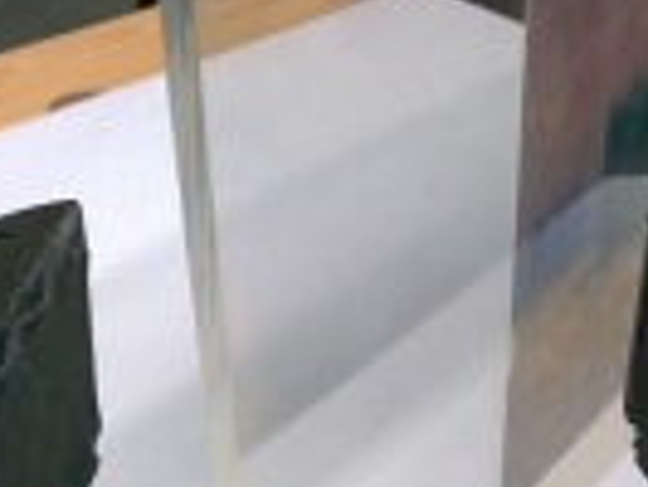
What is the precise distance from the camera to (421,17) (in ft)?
0.448

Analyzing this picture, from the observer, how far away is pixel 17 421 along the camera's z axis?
0.081 m

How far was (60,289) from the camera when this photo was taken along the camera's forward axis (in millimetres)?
95

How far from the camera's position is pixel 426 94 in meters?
0.142

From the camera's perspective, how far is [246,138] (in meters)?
0.116
